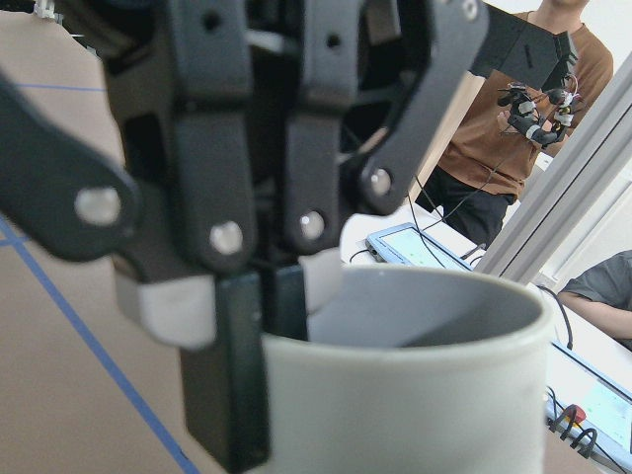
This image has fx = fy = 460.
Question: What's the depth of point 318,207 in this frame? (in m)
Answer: 0.103 m

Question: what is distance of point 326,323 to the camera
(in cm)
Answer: 15.4 cm

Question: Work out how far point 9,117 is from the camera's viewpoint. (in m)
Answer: 0.070 m

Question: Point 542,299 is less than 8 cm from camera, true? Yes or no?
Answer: no

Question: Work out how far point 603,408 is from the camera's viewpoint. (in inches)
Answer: 32.4 in

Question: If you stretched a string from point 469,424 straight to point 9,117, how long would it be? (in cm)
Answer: 10.4 cm

